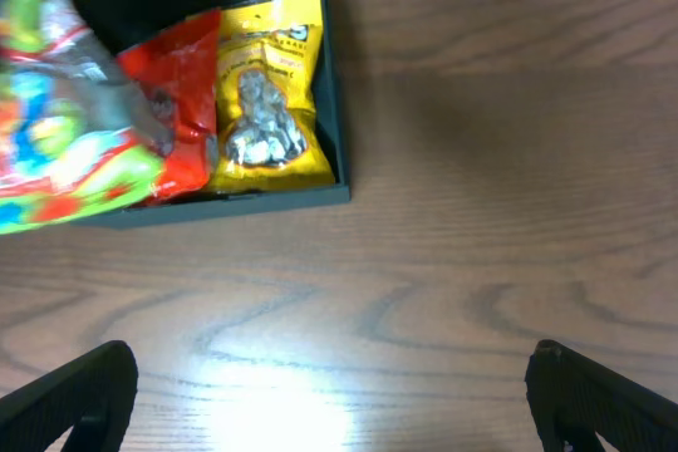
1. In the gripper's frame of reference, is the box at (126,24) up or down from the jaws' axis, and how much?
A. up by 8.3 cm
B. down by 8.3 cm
A. up by 8.3 cm
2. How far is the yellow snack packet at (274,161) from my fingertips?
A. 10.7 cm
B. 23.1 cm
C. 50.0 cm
B. 23.1 cm
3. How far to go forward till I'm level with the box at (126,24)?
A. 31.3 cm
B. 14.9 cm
A. 31.3 cm
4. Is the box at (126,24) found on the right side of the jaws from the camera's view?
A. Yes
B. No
B. No
